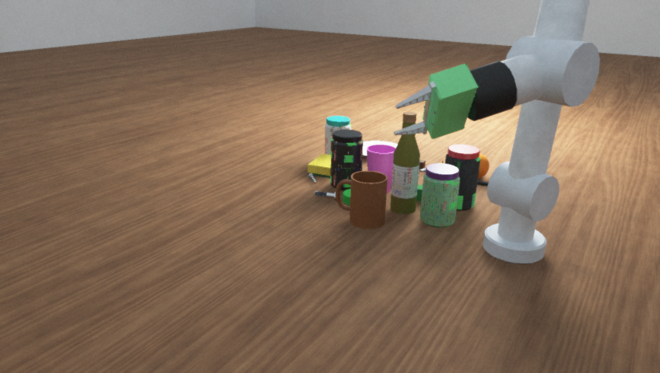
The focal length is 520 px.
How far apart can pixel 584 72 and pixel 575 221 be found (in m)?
0.553

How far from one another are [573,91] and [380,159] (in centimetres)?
58.6

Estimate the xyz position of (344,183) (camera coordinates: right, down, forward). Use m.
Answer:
(0.032, -0.008, 1.142)

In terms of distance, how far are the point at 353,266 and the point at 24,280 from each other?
587 millimetres

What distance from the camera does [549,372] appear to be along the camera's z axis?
72.0 centimetres

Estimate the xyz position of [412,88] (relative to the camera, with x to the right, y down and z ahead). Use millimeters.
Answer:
(415, -493, 2603)

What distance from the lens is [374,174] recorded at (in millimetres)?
1156

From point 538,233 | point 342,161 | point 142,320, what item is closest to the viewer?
point 142,320

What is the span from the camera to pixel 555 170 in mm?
1494

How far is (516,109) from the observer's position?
86.38 inches

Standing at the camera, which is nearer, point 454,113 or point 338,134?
point 454,113

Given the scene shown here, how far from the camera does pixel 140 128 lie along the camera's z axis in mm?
1842

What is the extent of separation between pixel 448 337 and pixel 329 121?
830mm

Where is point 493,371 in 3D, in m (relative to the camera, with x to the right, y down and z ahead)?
(0.226, 0.257, 0.720)

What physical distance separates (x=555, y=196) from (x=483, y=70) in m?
0.374

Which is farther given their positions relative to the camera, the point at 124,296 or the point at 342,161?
the point at 342,161

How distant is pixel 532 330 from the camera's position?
806mm

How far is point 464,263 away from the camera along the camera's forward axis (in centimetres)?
99.4

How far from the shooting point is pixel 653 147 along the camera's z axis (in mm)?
1721

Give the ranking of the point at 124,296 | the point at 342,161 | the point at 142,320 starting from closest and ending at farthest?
the point at 142,320
the point at 124,296
the point at 342,161

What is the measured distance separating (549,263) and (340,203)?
1.457 ft

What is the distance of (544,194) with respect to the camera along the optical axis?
956mm

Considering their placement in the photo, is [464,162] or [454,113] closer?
[454,113]
